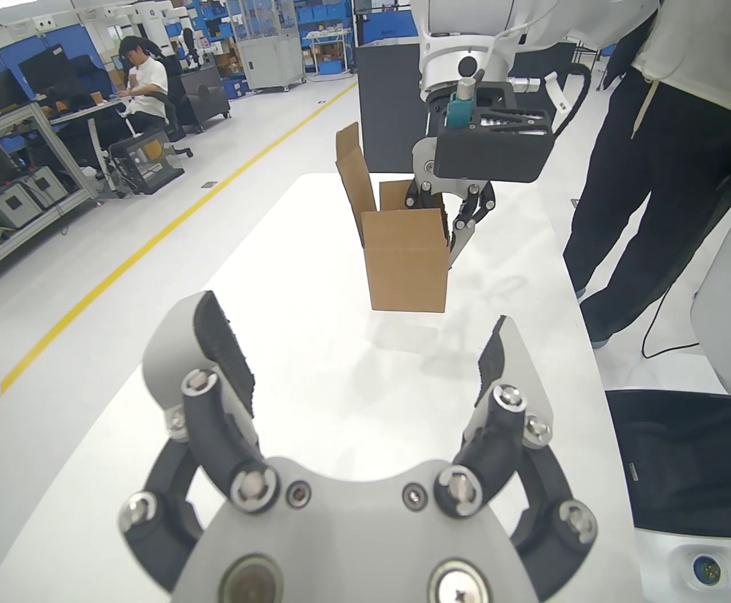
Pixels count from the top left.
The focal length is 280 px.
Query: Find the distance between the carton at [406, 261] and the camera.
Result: The depth is 267 mm.
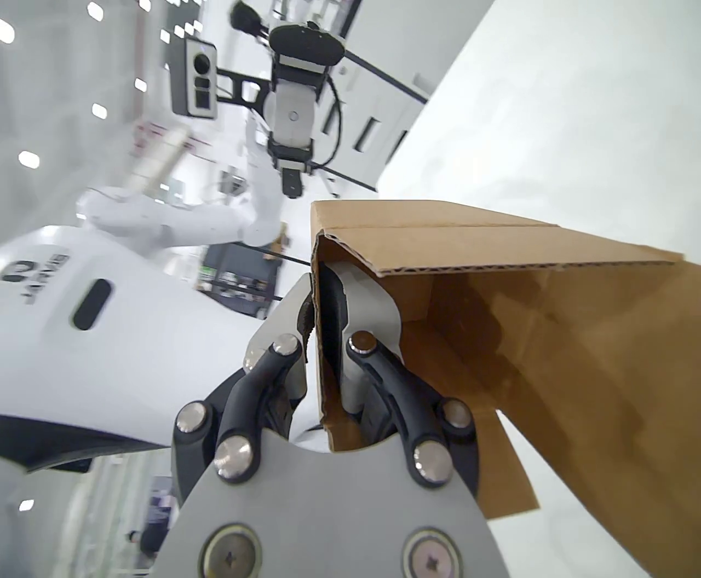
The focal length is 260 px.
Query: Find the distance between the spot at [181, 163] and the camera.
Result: The depth is 6228 mm.
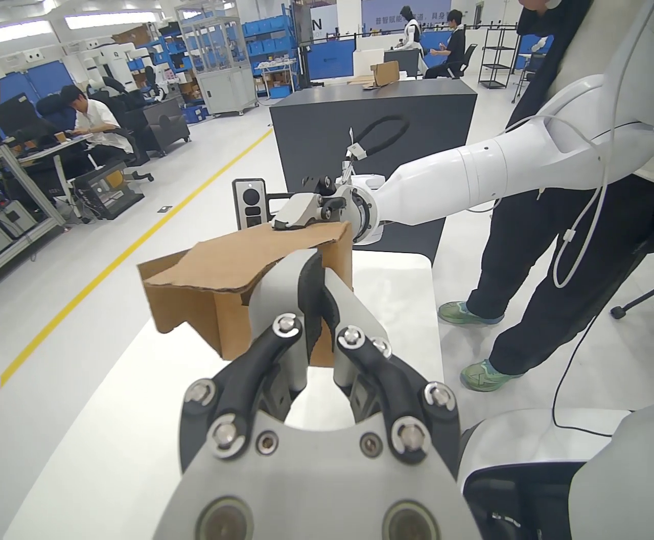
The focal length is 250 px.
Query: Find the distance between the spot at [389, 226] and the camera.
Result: The depth is 1158 mm.
